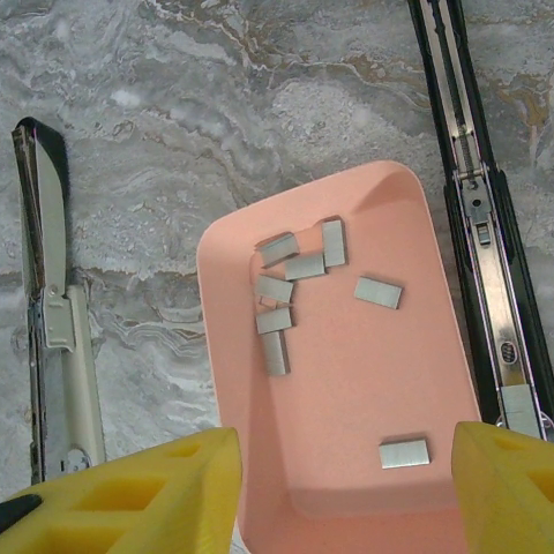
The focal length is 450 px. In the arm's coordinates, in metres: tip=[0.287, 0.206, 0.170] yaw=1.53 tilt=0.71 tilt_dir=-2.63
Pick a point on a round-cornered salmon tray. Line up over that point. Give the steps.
Round-cornered salmon tray: at (341, 381)
Where the gripper would land: (467, 385)
Error right in the image ≈ -0.070 m
Error up in the image ≈ 0.001 m
Image right, in the arm's axes = (cos(yaw), sin(yaw)) = (cos(1.53), sin(1.53)) = (0.041, 0.999)
Image up, in the arm's axes = (-sin(yaw), cos(yaw)) = (-0.999, 0.041)
Move = error right × image right + error up × image up = -0.070 × (0.041, 0.999) + 0.001 × (-0.999, 0.041) = (-0.004, -0.070) m
Goal = tip + move = (0.287, 0.206) + (-0.004, -0.070) = (0.283, 0.136) m
Length of the move = √((-0.004)² + (-0.070)²) = 0.070 m
Lined up before the move (within 0.02 m)? 0.070 ≥ 0.02, so no
